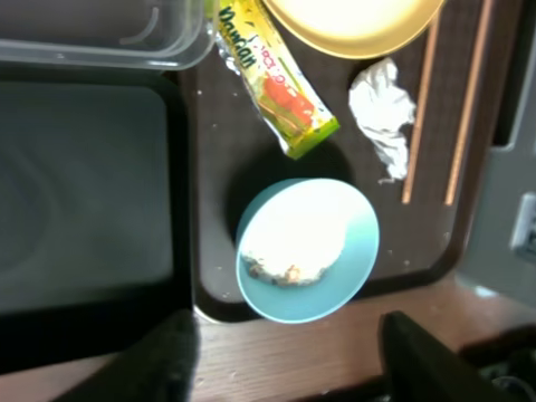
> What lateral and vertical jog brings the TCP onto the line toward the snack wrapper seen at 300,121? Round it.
1 cm right and 1 cm up
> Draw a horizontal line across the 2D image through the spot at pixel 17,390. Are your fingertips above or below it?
above
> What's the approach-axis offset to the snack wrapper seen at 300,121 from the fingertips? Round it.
about 21 cm
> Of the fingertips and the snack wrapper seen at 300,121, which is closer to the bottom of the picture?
the fingertips
